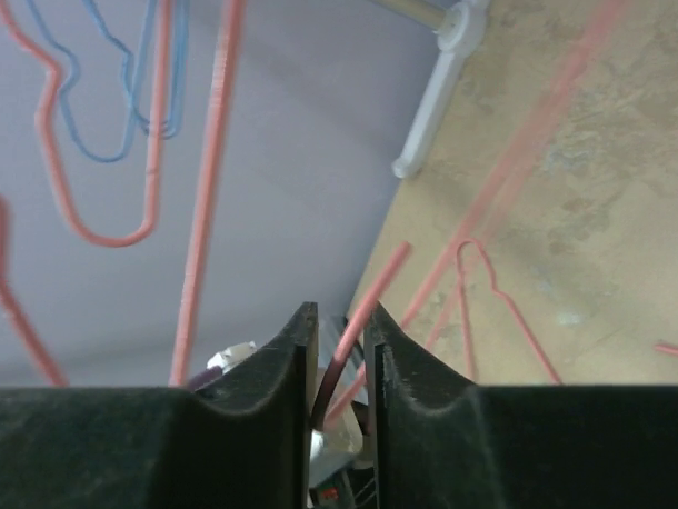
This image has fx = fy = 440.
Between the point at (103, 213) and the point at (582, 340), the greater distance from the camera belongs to the point at (103, 213).
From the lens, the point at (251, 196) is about 0.62 meters away.
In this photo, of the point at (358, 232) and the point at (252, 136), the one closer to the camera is the point at (252, 136).
